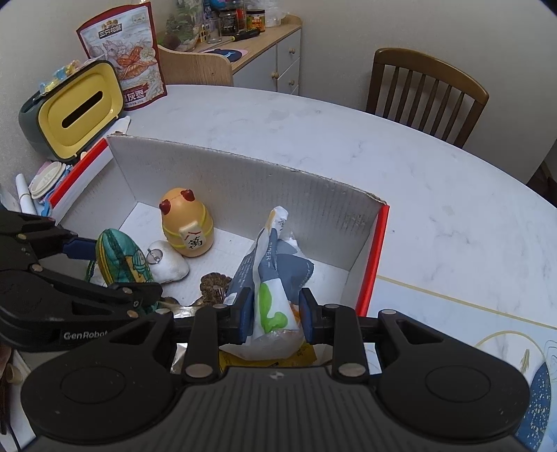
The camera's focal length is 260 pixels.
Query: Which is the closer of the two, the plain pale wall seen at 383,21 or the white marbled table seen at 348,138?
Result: white marbled table
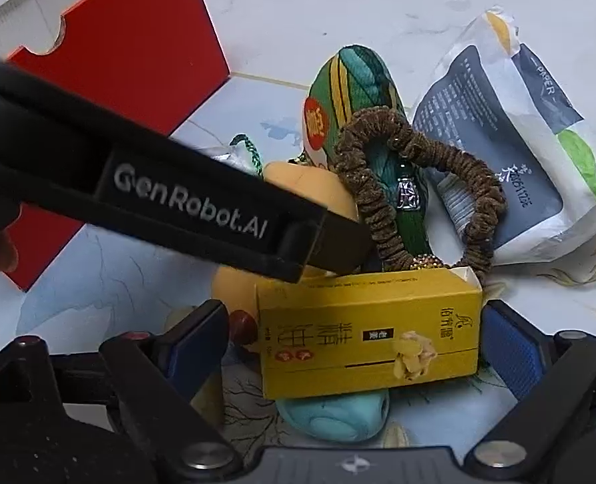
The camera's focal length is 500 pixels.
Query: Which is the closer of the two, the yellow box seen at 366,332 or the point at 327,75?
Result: yellow box seen at 366,332
